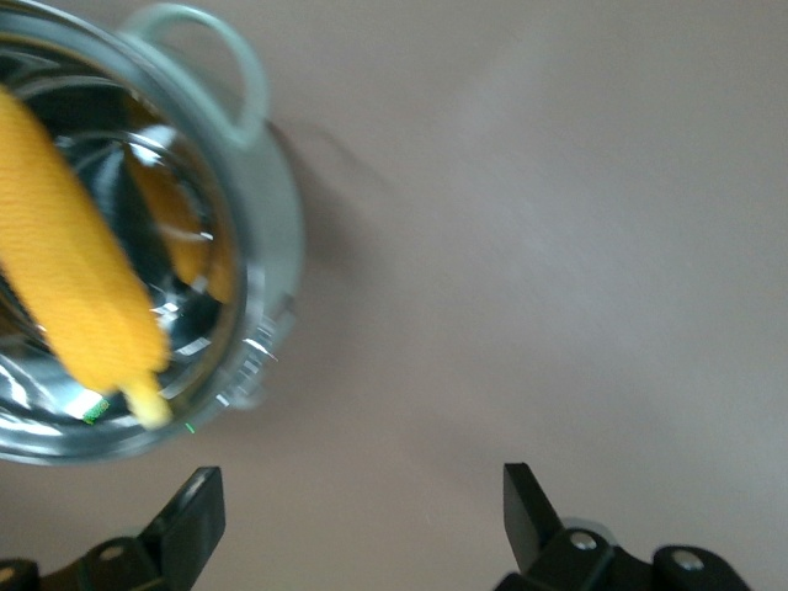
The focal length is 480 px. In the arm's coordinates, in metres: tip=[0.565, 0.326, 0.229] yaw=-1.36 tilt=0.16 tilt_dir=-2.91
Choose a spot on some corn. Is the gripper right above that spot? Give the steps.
Corn: pixel (64, 265)
Where the gripper would land: (379, 293)
Offset right in the picture ≈ -0.152 m
Offset up in the picture ≈ 0.055 m
Picture right, in the arm's axes = (cos(yaw), sin(yaw)) = (cos(-1.36), sin(-1.36)) = (0.209, -0.978)
Picture up, in the arm's axes = (-sin(yaw), cos(yaw)) = (0.978, 0.209)
Move = offset right · picture right + offset up · picture up = -0.152 · (0.209, -0.978) + 0.055 · (0.978, 0.209) = (0.022, 0.160) m
Target = tip + move = (0.565, 0.326) + (0.022, 0.160) = (0.587, 0.486) m
Distance to move = √(0.022² + 0.160²) = 0.162 m
Lined up (within 0.02 m)? 0.162 ≥ 0.02, so no
